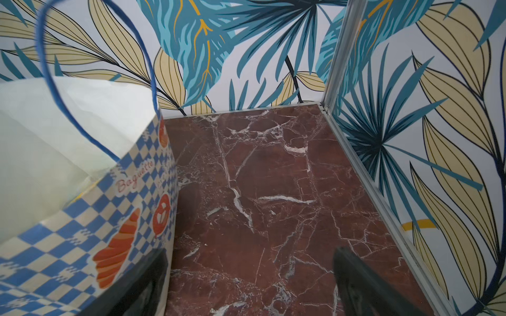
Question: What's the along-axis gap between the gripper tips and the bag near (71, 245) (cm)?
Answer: 3.0cm

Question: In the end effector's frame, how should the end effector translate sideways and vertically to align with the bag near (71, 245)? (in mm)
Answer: 138mm left; 32mm down

